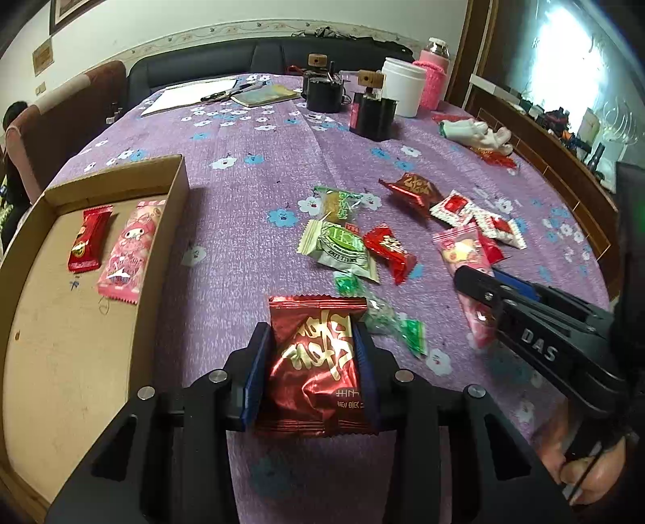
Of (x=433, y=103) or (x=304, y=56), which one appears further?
(x=304, y=56)

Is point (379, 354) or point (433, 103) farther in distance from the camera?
point (433, 103)

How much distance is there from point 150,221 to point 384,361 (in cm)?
17.1

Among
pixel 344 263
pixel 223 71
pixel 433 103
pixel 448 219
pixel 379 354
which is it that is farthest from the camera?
pixel 223 71

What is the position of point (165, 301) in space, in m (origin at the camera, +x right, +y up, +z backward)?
(-0.091, -0.023, -0.137)

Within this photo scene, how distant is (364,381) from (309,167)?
0.667 feet

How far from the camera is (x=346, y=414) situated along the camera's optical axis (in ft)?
0.27

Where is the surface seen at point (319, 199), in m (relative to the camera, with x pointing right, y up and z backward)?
(0.008, 0.055, -0.204)

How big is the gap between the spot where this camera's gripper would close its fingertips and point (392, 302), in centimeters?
5.7

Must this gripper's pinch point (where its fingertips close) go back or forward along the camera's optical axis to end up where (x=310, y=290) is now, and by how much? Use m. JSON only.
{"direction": "forward", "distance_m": 0.022}

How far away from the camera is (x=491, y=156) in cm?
29.5

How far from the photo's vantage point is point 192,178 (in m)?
0.21

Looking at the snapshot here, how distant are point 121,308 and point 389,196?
0.23 m

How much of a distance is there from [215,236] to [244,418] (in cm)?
13.7

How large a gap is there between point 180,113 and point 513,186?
1.835 feet

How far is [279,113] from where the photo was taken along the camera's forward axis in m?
0.32

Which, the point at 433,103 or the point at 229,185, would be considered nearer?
the point at 229,185

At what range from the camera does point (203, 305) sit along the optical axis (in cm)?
13.9

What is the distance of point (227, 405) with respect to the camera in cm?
6.4

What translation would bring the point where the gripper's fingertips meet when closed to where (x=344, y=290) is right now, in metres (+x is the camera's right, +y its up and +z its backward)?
(0.020, 0.020, -0.012)

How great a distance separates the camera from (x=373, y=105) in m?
0.25

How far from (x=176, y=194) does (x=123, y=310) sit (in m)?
0.09

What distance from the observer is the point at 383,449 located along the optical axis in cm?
9.7

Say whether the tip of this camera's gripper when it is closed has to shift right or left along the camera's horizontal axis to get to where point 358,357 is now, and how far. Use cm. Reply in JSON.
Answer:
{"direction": "right", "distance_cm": 2.0}

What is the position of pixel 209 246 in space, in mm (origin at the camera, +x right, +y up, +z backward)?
(-71, 13, -165)

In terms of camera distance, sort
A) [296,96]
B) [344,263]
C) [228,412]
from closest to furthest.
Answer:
[228,412]
[344,263]
[296,96]

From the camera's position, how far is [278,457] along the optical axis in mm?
93
